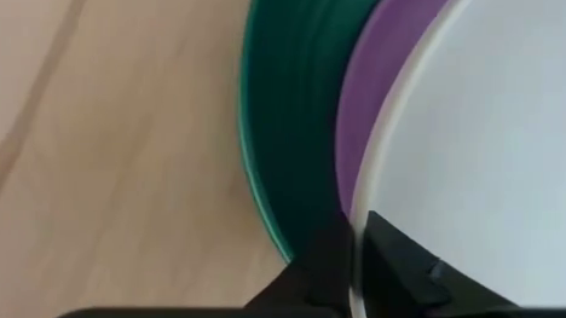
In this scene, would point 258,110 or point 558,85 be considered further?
point 258,110

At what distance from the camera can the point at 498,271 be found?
0.124m

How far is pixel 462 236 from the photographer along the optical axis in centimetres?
11.9

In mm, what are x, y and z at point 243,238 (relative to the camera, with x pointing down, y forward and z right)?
(41, 202, -20)

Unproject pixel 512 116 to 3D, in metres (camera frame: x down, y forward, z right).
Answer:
(-0.013, 0.116, 0.071)

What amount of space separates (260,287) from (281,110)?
99 mm

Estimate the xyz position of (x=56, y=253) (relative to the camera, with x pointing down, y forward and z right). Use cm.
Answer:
(4.3, 18.5, -10.3)

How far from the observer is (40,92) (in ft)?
0.613

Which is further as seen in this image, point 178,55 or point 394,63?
point 178,55

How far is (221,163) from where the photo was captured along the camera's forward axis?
0.663ft

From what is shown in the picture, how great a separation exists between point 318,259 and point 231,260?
0.439ft

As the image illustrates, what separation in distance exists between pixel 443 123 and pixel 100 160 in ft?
0.508

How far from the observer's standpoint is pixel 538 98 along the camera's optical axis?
4.56 inches

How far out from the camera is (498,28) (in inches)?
4.11

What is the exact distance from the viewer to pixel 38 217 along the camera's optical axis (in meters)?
0.184

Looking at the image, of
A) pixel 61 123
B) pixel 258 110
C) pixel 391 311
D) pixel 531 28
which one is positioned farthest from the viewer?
pixel 61 123

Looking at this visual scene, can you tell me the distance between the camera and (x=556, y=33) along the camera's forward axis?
10.9 cm

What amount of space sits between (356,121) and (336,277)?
9.3 cm

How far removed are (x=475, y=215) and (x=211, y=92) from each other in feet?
0.453

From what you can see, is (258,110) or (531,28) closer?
(531,28)

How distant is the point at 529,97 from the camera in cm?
11.5

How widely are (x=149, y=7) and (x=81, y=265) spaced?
0.127 meters

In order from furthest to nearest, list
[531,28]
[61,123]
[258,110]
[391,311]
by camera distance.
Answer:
[61,123] > [258,110] > [531,28] > [391,311]
